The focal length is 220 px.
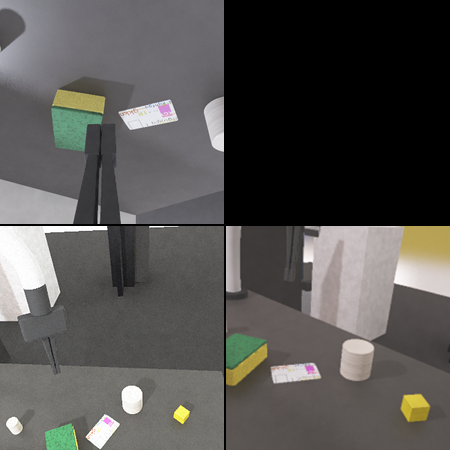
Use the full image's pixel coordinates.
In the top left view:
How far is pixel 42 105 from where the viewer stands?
1.162ft

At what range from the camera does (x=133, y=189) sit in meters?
0.62

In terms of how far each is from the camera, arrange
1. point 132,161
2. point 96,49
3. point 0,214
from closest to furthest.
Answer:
point 96,49, point 132,161, point 0,214

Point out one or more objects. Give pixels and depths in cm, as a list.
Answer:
- sponge (74,117): 30.9 cm
- card (149,115): 35.1 cm

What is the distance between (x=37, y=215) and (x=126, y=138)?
17.25 inches

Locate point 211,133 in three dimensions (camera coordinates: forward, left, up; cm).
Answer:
(29.7, -13.8, -3.0)

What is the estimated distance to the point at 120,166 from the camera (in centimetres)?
51.0

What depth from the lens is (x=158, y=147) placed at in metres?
0.43

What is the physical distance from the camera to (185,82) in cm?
29.2

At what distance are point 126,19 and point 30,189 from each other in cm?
62.7

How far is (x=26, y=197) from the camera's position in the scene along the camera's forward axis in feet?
2.17

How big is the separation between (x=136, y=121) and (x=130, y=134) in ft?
0.14

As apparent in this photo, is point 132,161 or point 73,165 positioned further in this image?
point 73,165

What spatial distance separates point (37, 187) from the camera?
0.67 metres

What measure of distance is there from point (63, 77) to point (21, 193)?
0.51 meters

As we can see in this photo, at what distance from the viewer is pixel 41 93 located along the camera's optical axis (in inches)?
13.05

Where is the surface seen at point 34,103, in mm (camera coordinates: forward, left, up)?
(353, 127, 13)

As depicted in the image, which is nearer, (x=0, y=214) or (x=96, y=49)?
(x=96, y=49)
